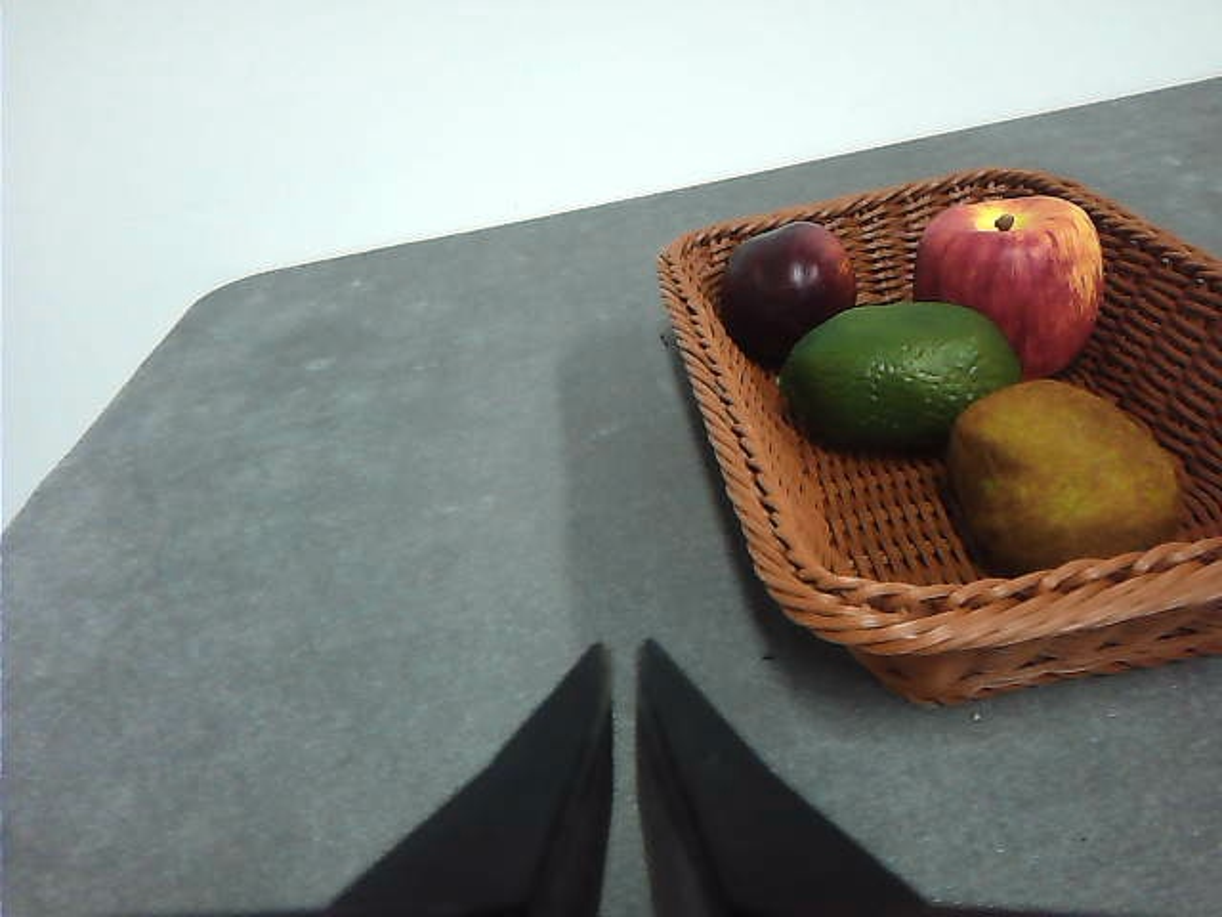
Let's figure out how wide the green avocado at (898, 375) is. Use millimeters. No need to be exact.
55 mm
